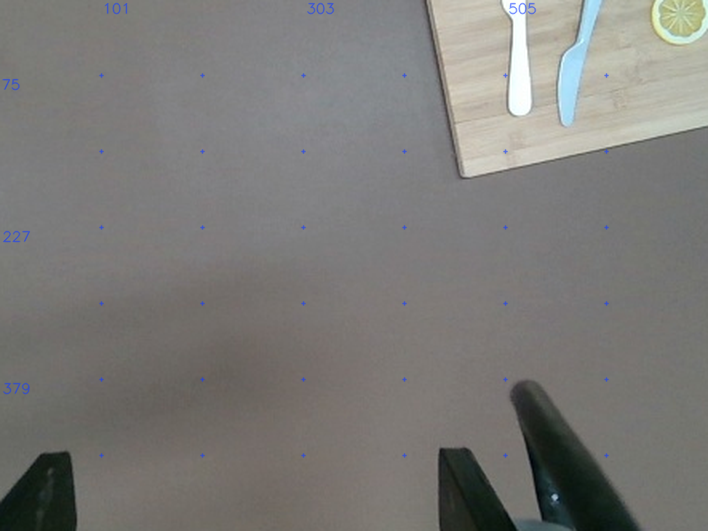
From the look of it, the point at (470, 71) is 0.62 meters from the camera.
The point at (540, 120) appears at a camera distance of 0.63 meters.
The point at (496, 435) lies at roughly 0.69 meters from the camera.
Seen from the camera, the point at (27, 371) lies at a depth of 0.63 meters.
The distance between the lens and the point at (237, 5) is 0.59 meters.
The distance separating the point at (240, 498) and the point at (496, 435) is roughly 0.28 meters.
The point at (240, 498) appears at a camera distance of 0.67 meters.
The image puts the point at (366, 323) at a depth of 0.66 meters.
